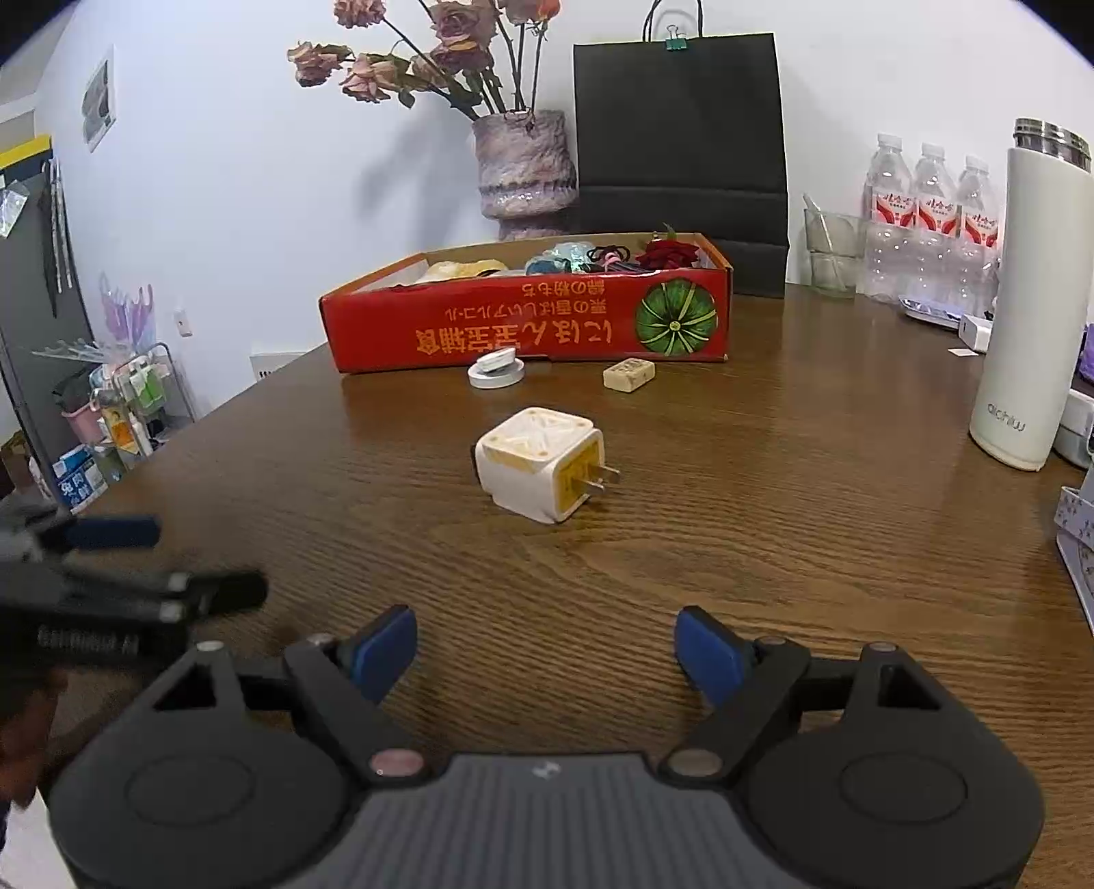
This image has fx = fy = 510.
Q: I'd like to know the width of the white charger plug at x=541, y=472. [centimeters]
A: Roughly 5.6 cm.
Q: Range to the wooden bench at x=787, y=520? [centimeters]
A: Roughly 20.5 cm.
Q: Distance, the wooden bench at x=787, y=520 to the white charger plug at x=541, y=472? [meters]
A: Roughly 0.109 m.
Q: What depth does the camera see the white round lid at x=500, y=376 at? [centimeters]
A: Roughly 34.4 cm.
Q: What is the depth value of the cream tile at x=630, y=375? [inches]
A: Roughly 12.5 in.
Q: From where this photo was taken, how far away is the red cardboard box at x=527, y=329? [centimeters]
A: Roughly 36.1 cm.
